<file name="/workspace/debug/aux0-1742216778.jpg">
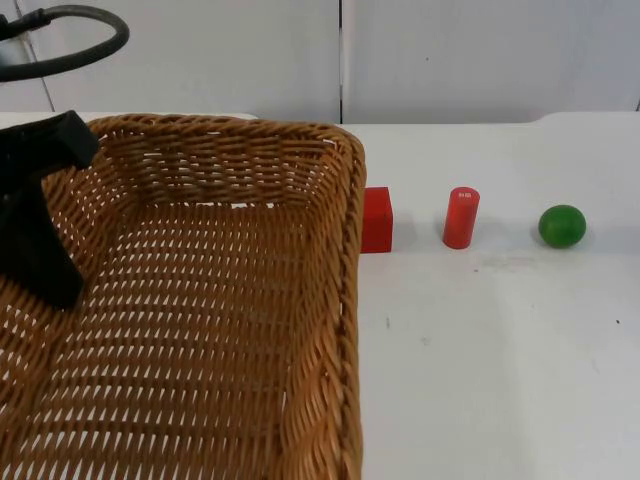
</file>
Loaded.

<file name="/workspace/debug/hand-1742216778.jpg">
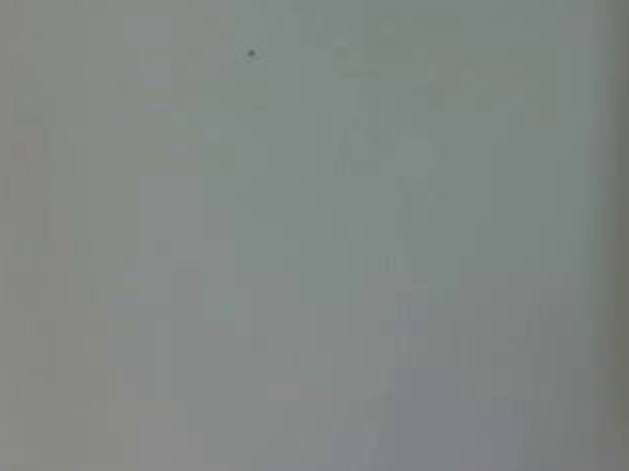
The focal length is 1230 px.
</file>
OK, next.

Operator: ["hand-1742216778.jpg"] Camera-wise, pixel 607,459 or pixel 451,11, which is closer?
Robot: Pixel 451,11 is nearer the lens.
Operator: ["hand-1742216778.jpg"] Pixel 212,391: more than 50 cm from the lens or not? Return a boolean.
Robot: False
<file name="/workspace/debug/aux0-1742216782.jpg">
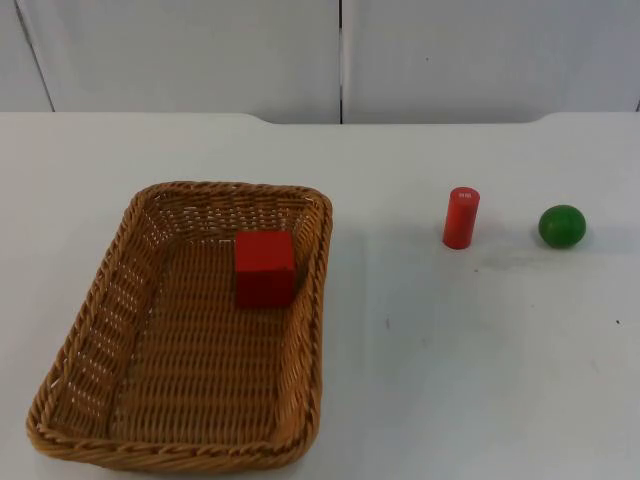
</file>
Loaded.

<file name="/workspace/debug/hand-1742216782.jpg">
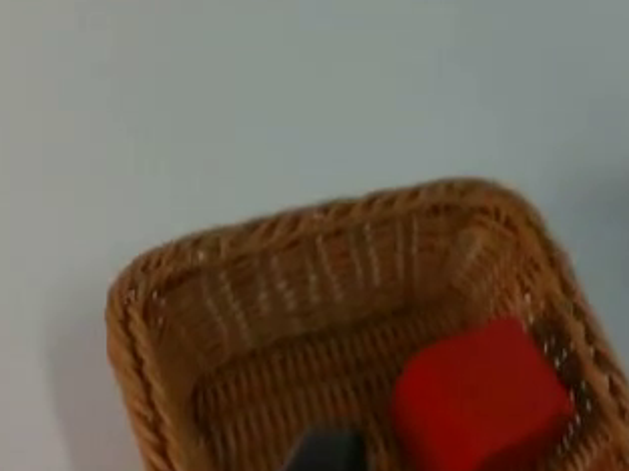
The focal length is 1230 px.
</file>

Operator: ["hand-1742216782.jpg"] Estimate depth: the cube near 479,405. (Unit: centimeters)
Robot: It's 47.3 cm away.
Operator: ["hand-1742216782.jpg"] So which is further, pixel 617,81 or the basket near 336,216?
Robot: Pixel 617,81 is further.
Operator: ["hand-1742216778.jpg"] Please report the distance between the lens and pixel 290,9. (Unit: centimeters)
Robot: 26.2 cm, roughly.
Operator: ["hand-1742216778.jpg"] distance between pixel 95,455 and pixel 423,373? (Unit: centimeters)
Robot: Approximately 7.9 cm.
